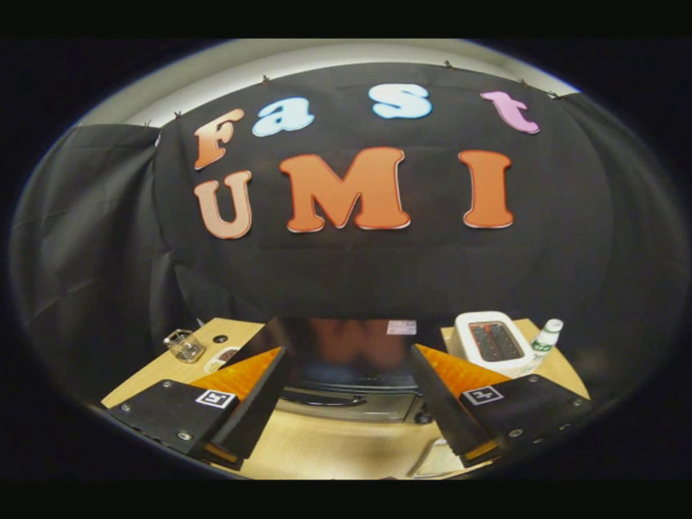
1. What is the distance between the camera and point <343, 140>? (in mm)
About 653 mm from the camera.
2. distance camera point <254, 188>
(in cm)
The depth is 76.7 cm.
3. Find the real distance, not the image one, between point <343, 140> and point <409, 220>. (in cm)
Roughly 35.4 cm in a straight line.
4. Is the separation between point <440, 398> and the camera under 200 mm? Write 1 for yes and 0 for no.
1
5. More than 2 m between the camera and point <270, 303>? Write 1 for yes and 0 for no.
0
